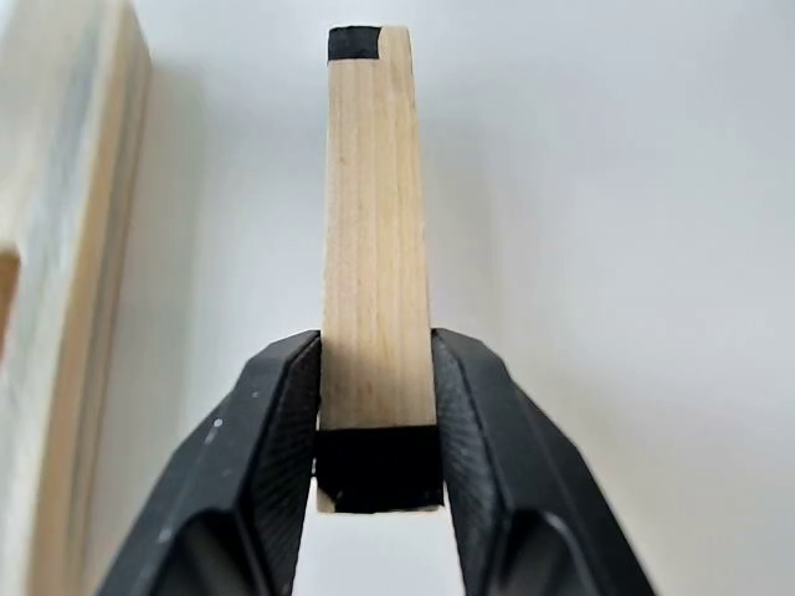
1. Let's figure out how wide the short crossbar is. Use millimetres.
27 mm
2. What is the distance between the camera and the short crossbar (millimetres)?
109 mm
